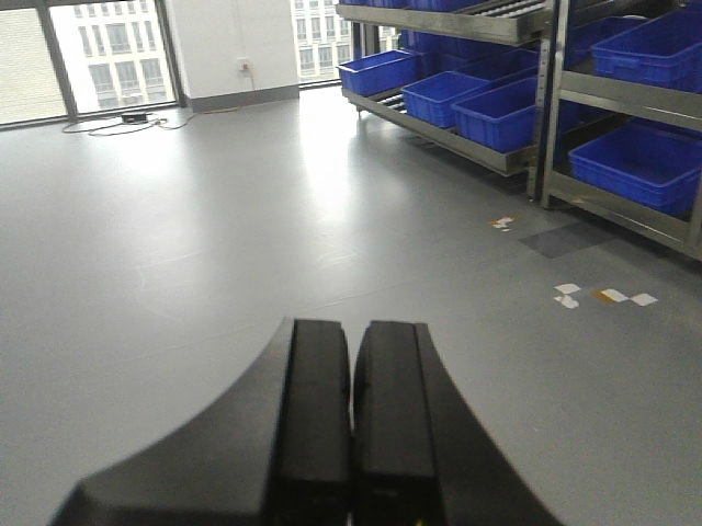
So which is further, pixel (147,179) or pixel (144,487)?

Pixel (147,179).

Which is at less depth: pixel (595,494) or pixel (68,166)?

Pixel (595,494).

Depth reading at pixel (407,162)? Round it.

2.8 m.

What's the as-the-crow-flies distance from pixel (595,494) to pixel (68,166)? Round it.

3.1 m.

